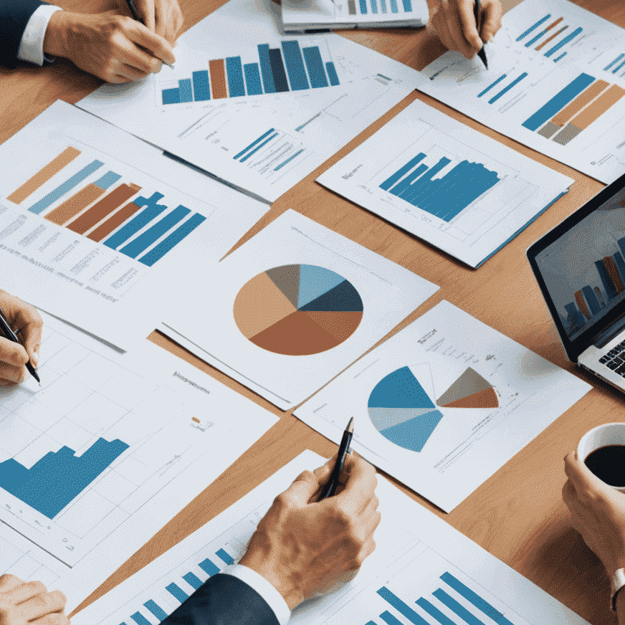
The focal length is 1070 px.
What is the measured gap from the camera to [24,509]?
4.68 ft

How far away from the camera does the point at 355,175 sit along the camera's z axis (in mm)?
1793

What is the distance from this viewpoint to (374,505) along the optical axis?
1.36 meters

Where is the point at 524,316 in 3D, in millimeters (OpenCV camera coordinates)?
(319, 6, 1600)

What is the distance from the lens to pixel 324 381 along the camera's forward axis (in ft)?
5.03

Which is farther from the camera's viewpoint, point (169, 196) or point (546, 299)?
point (169, 196)

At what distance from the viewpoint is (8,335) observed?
5.11ft

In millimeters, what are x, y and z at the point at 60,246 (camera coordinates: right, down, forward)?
(-408, -107, 1734)

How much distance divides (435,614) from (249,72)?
1.09m

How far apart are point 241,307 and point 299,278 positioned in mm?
102

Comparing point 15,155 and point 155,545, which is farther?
point 15,155

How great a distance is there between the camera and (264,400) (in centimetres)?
152

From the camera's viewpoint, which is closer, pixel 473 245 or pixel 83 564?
pixel 83 564

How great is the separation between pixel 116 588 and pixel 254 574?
19 cm

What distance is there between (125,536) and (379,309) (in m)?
0.50

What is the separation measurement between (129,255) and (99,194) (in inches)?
6.0

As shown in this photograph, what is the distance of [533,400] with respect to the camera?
1.51 m

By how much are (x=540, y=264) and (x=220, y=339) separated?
1.57ft

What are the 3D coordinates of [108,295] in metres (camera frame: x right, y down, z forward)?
(-0.32, -0.03, 1.66)

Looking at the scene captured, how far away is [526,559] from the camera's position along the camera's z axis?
1.35 m

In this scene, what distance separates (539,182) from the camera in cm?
178
